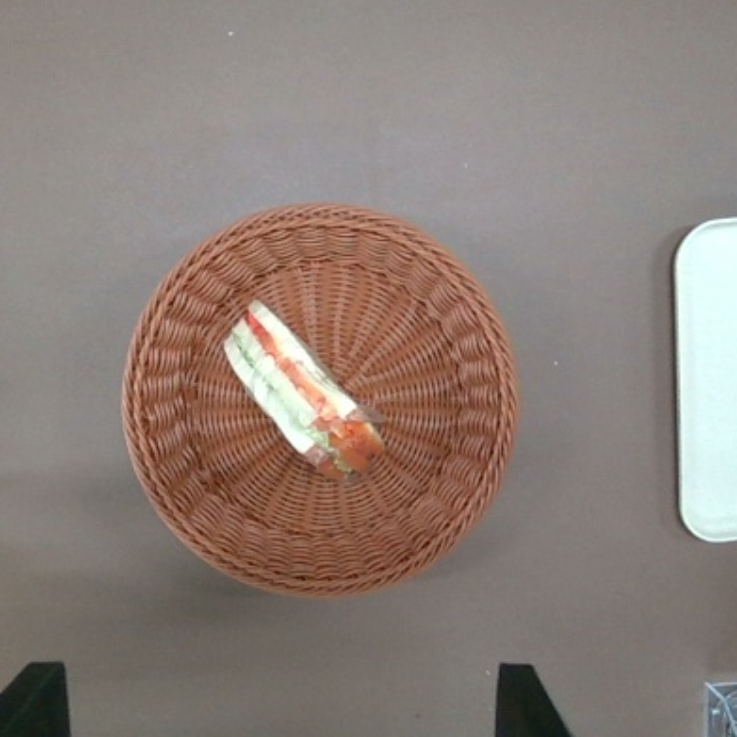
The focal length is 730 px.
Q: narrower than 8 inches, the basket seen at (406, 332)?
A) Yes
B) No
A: B)
